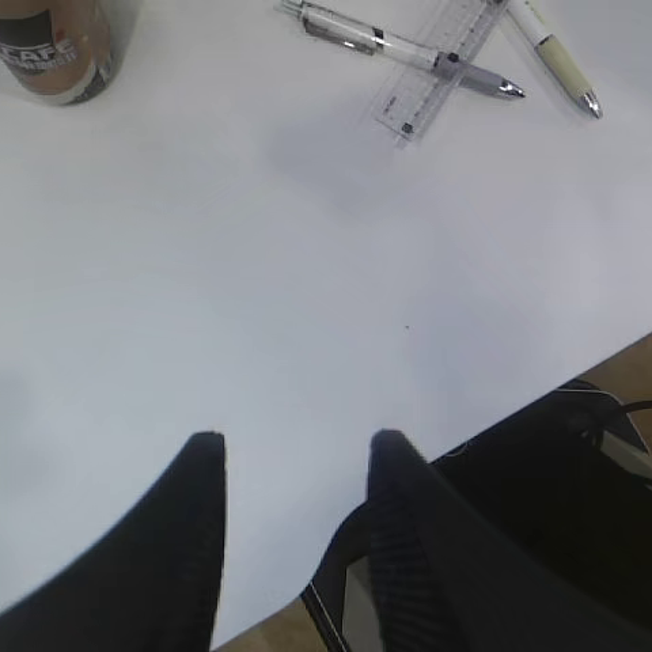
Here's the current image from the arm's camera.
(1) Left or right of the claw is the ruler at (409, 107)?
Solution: right
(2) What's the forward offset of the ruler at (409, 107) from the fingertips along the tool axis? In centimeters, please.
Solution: 30
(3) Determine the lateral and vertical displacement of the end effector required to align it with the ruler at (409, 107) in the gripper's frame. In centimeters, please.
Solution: right 7 and up 4
